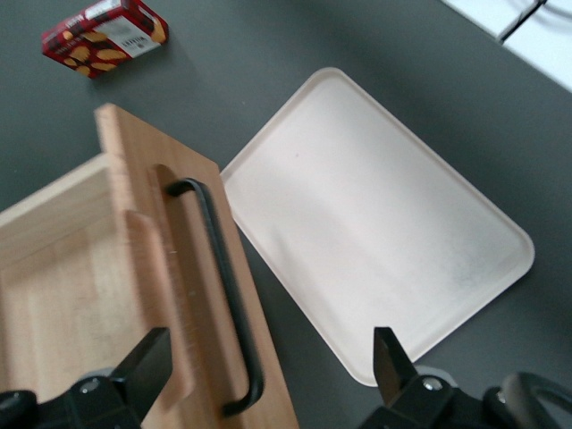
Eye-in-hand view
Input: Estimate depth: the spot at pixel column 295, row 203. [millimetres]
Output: 501 millimetres
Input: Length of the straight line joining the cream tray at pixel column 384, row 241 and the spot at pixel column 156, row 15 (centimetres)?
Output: 54.8 centimetres
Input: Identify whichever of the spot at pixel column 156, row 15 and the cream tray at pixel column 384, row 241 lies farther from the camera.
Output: The spot at pixel column 156, row 15
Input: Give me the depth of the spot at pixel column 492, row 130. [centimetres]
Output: 41.7 centimetres
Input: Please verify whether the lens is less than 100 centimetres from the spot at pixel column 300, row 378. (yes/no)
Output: Yes
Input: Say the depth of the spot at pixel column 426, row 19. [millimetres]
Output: 463 millimetres
